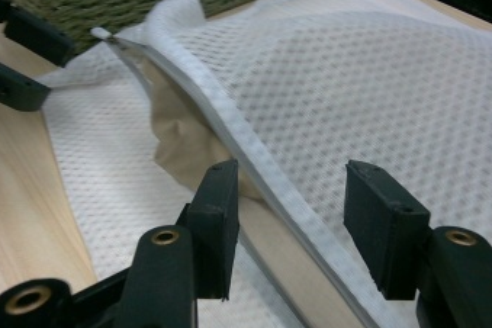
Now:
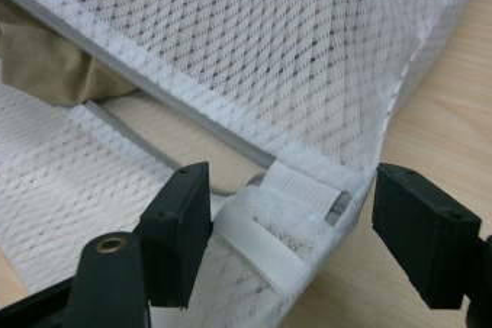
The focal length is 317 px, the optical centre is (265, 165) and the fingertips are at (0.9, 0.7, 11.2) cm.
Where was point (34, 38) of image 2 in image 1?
[200, 140]
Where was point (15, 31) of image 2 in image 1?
[190, 133]
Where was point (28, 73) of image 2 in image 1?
[183, 166]
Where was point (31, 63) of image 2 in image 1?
[190, 160]
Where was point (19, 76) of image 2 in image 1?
[174, 165]
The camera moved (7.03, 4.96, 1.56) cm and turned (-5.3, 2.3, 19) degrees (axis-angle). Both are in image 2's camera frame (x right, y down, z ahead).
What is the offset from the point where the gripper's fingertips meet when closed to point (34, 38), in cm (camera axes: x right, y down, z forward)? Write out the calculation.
In image 1: (200, 140)
Lens distortion: small
Without the rotation = (200, 140) rotated by (5.3, -2.3, -19) degrees = (177, 136)
Parallax in x = 177 − 34 = 143 px
Pixels from centre = 177 − 265 = -88 px
Depth = (focal length × move right − pixels from centre × move ahead) / parallax = (317 × 7.03 − (-88) × 1.56) / 143 = (2228.51 − (-137.28)) / 143 = 2365.79 / 143 = 16.5 cm
Right of the camera ≈ -12.2 cm
Down from the camera ≈ -6.7 cm
From the fingertips = (right, down, depth) − fingertips = (-12.2, -6.7, 16.5) − (0.9, 0.7, 11.2) = (-13.1, -7.4, 5.3) cm
Between the fingers? no
